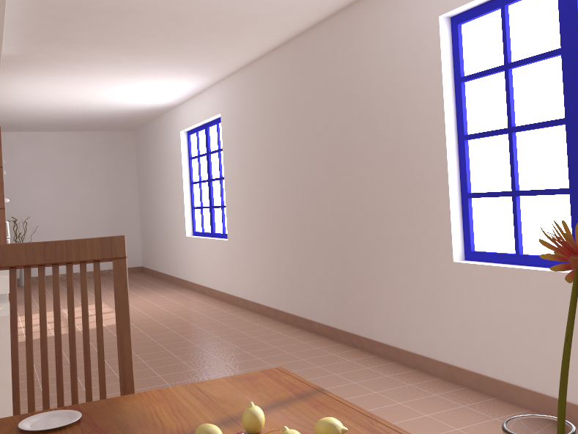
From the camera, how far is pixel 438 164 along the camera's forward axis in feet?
12.5

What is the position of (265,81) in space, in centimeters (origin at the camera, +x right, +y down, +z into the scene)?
(-22, -128, 611)

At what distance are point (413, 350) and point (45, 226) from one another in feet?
27.6

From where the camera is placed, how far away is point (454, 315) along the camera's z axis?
149 inches

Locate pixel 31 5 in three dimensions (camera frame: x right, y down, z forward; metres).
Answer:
(-1.69, -1.39, 4.30)

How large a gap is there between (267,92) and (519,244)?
10.9ft

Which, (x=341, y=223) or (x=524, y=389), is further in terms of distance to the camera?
(x=341, y=223)

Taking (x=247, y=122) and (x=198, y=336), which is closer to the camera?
(x=198, y=336)

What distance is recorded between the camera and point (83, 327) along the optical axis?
61.6 inches

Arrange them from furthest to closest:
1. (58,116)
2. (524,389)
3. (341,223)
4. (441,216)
(58,116) → (341,223) → (441,216) → (524,389)

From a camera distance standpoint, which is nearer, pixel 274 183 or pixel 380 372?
pixel 380 372

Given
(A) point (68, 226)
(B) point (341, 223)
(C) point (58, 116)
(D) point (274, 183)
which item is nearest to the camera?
(B) point (341, 223)

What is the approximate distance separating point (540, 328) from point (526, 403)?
41 cm

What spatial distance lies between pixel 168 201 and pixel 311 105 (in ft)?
16.0

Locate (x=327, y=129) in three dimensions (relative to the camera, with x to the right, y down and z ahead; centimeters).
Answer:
(30, -69, 505)

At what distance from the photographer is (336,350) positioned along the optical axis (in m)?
4.79

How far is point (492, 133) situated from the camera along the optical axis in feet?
11.5

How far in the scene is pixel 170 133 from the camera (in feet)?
30.8

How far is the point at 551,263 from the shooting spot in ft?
10.4

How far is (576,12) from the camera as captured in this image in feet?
9.63

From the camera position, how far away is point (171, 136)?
9.37 meters

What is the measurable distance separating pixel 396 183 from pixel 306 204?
137cm

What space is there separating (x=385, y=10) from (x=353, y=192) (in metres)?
1.30
